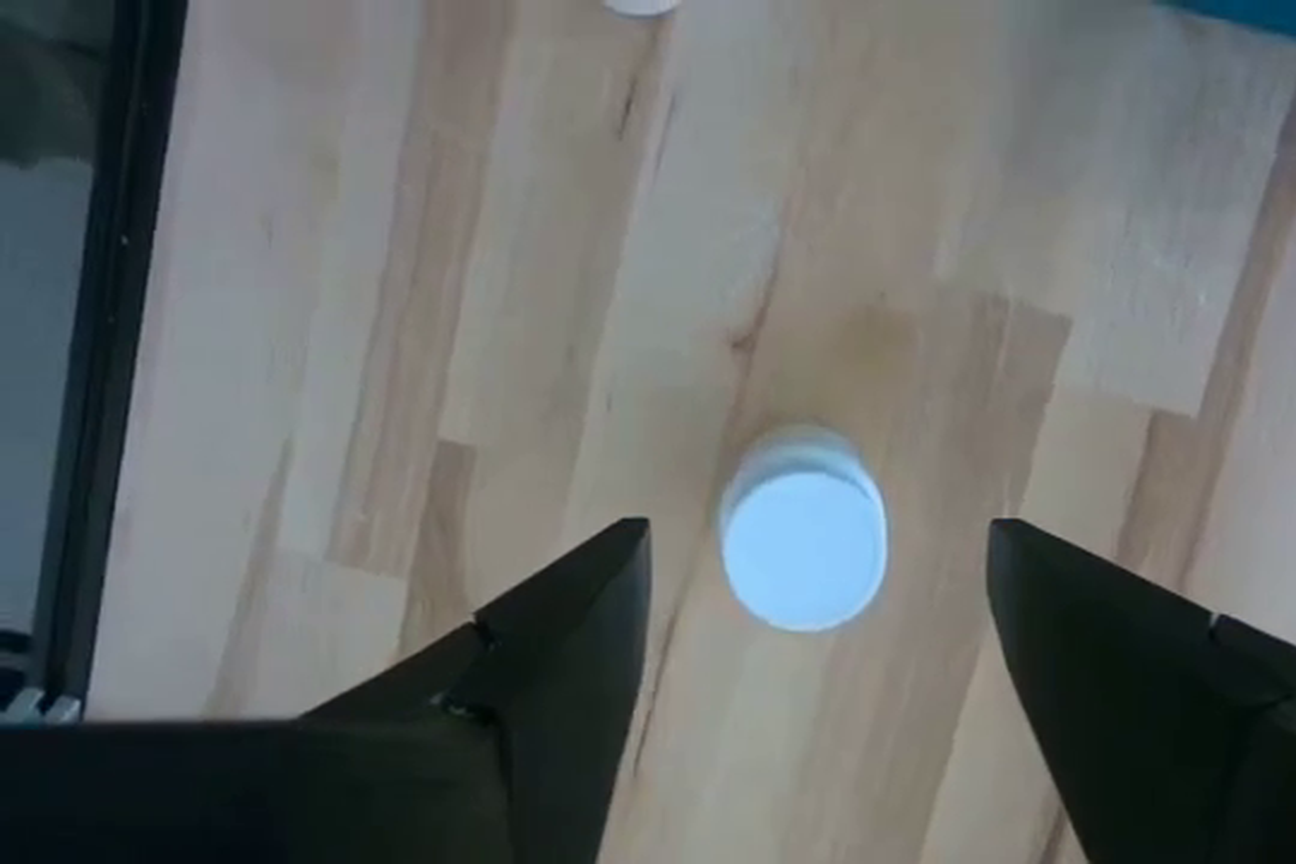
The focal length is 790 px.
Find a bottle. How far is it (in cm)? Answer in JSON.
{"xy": [805, 522], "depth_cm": 16.8}
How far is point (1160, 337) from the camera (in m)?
0.229
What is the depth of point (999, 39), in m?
0.221
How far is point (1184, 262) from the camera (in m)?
0.227
